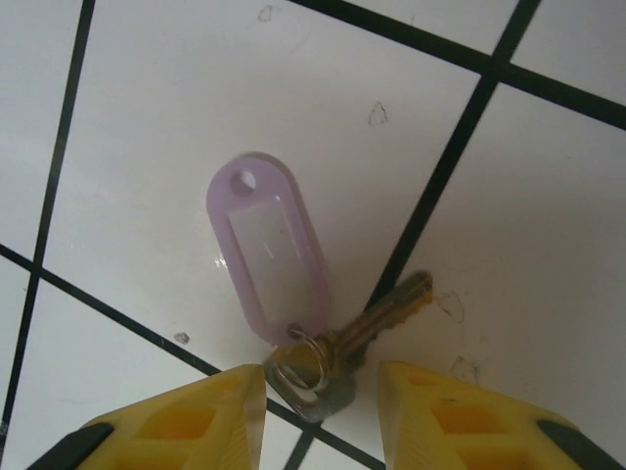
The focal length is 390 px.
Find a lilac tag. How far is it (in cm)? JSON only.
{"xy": [255, 206], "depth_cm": 9.9}
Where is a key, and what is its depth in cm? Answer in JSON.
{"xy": [311, 374], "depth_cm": 10.3}
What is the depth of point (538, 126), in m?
0.079
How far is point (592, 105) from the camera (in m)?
0.075
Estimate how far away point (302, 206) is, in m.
0.095
